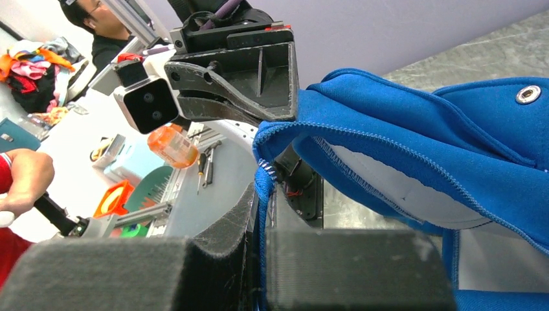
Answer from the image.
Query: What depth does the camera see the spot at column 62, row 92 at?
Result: 98.5 in
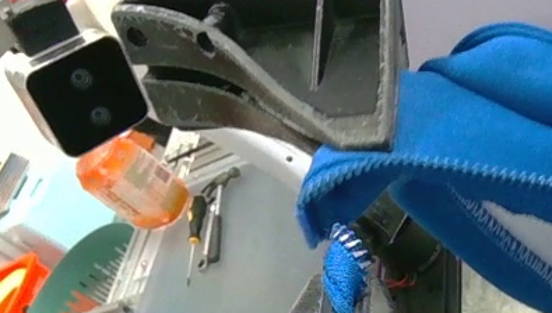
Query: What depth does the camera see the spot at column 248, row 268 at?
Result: 30.6 in
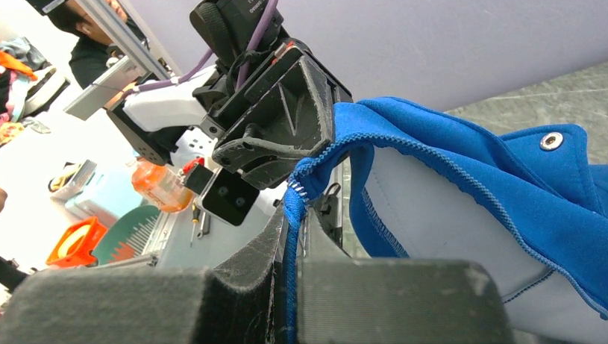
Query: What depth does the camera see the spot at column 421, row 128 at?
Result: 7.1 in
